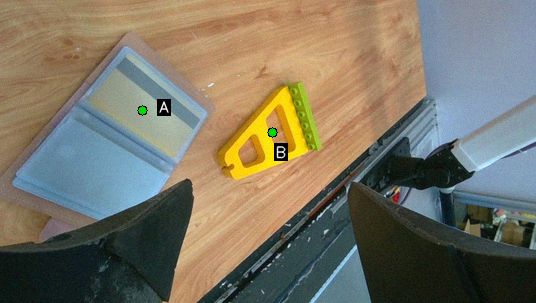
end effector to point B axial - 16.6 cm
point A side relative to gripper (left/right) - Left
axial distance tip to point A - 10.0 cm
